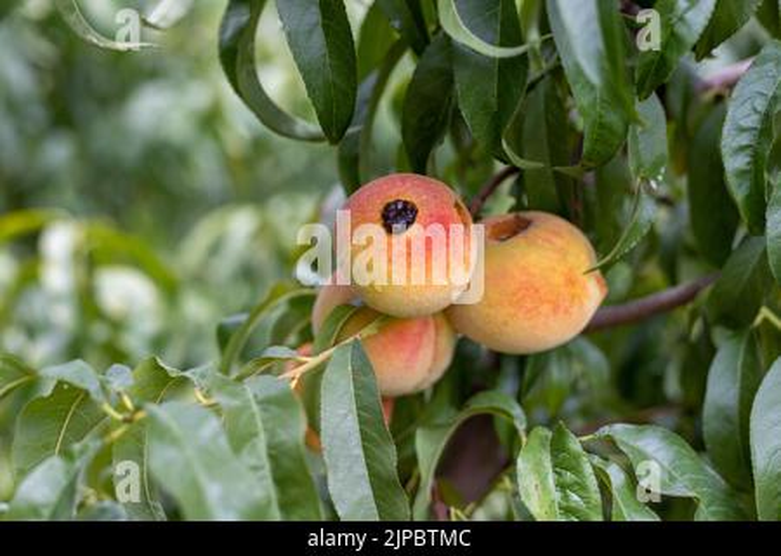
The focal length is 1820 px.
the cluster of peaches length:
12 cm.
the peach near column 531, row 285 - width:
6 cm.
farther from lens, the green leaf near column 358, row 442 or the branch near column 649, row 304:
The branch.
